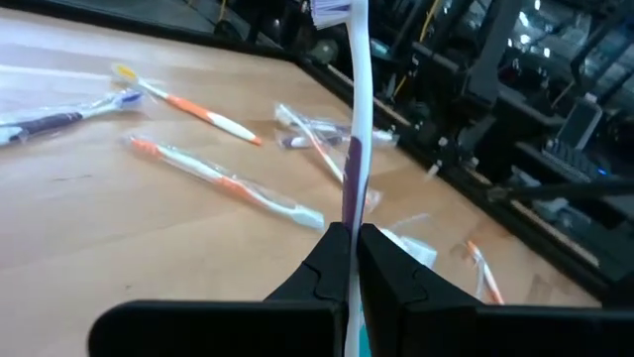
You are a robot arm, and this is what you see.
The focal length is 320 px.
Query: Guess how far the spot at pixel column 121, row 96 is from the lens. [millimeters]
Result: 314 mm.
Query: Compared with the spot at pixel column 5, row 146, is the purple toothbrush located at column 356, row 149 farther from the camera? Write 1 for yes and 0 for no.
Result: 0
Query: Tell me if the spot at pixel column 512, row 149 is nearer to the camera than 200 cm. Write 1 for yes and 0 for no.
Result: 1
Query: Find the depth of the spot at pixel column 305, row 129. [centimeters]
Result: 43.1 cm.
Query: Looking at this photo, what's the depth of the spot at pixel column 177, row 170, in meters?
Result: 0.289 m.
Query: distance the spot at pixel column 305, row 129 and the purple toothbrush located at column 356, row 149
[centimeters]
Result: 33.0 cm.
